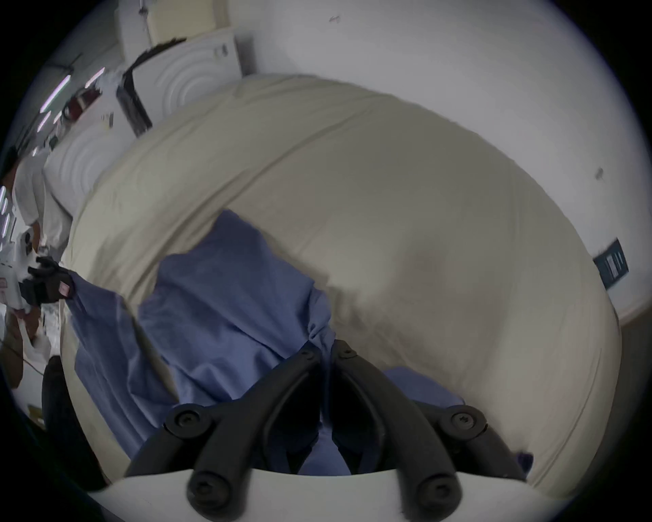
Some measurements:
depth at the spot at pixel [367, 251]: 16 centimeters
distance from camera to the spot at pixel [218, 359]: 11 centimeters
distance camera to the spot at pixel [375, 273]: 15 centimeters
